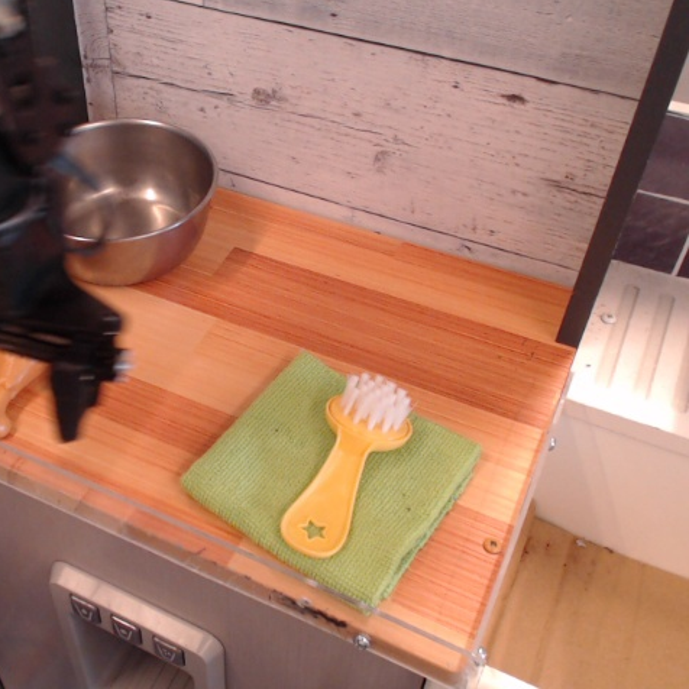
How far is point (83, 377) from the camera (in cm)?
33.7
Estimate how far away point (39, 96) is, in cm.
28.5
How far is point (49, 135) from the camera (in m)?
0.299
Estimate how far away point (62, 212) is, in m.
0.344
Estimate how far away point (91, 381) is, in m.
0.347
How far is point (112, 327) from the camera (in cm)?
32.6
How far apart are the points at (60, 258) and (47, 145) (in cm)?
6.3
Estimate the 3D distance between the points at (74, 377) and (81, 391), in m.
0.009
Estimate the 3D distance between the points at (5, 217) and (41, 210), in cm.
2.9
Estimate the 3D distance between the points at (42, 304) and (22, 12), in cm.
11.1
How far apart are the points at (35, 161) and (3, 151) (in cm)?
1.1
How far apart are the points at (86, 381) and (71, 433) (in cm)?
3.5
